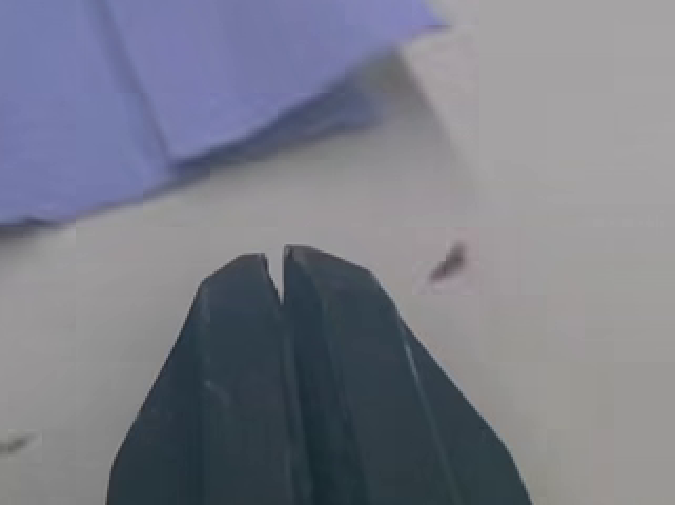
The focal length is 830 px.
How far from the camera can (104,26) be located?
12.3 cm

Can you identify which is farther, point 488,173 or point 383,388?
point 488,173

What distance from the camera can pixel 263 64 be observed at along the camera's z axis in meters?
0.12

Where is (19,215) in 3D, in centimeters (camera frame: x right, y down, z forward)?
(-4.4, -0.5, 10.8)

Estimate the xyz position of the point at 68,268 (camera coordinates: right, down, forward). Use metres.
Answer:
(-0.038, 0.002, 0.113)

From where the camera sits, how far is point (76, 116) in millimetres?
116

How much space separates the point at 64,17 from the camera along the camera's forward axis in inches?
4.81

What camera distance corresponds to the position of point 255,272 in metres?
0.09

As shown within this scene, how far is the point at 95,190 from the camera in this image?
0.370 ft

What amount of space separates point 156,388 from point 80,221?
5.0cm

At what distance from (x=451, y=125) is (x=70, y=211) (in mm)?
64

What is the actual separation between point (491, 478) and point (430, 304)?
0.191 feet

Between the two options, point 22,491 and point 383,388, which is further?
point 22,491

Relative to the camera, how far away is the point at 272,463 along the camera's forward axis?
6.6cm

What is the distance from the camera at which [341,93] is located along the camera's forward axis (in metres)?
0.13

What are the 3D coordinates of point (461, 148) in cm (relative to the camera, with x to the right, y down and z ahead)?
(2.0, -1.7, 13.8)

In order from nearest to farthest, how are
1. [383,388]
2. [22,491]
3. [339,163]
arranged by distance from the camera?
[383,388]
[22,491]
[339,163]

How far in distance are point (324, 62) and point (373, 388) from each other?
68 millimetres

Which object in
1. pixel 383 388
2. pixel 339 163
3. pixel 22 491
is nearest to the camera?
pixel 383 388

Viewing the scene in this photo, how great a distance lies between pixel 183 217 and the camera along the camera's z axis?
12.0 cm

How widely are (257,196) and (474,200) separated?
0.115 ft
